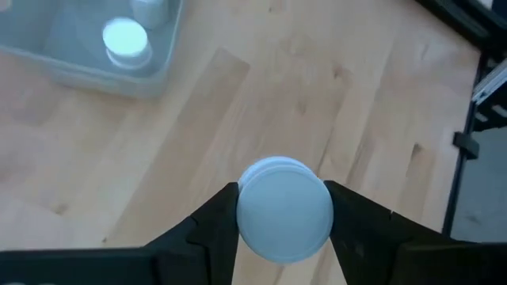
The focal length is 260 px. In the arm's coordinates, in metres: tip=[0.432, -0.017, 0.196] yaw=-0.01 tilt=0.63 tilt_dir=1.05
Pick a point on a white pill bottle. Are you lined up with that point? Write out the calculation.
White pill bottle: pixel (285, 207)
Spot straight below the gripper: (279, 189)
Gap right in the image ~ -0.006 m (measured in the arm's xy plane; from this camera angle, the point appears right of the landing spot)
Gap up in the image ~ -0.006 m
Image right, in the arm's axes = (cos(yaw), sin(yaw)) = (cos(-0.01), sin(-0.01)) = (1.000, -0.010)
Image up, in the arm's axes = (-sin(yaw), cos(yaw)) = (0.010, 1.000)
Move = gap right * image right + gap up * image up = -0.006 * (1.000, -0.010) + (-0.006) * (0.010, 1.000) = (-0.006, -0.006) m
Target = tip + move = (0.432, -0.017) + (-0.006, -0.006) = (0.426, -0.023) m
Length of the move = sqrt((-0.006)**2 + (-0.006)**2) = 0.008 m
Lined up (within 0.02 m)? 0.008 < 0.02, so yes
